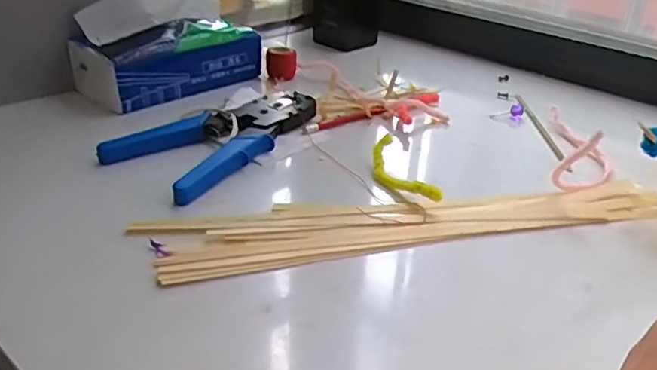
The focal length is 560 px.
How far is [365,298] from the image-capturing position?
1.354 meters

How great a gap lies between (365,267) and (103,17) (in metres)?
0.910

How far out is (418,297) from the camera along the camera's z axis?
1.242 meters

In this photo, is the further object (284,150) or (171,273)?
(284,150)

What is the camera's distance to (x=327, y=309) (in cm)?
136.3

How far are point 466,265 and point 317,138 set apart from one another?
77.1 centimetres

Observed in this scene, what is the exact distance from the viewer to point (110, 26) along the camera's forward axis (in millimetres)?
555

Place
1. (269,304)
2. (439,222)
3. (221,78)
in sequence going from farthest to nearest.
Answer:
(269,304) > (221,78) > (439,222)

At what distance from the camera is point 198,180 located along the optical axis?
1.404 feet

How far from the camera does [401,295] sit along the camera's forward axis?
1.243 m

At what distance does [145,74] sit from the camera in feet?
1.805

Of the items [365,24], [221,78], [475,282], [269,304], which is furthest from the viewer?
[269,304]

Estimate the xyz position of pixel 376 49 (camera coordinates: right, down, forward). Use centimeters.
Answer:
(6.7, -18.8, 76.6)

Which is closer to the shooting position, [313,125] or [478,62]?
[313,125]

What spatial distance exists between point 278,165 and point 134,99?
0.567 feet

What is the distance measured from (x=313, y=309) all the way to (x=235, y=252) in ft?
3.352

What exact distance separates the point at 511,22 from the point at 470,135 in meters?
0.166

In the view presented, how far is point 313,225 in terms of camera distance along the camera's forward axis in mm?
392

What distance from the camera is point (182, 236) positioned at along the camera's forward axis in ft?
1.215

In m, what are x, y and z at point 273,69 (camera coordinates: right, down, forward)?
(-0.063, -0.135, 0.657)

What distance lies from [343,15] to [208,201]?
1.436ft

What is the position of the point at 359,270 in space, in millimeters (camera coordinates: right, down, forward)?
(76, 207, 1336)

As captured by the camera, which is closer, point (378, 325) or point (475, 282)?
point (475, 282)
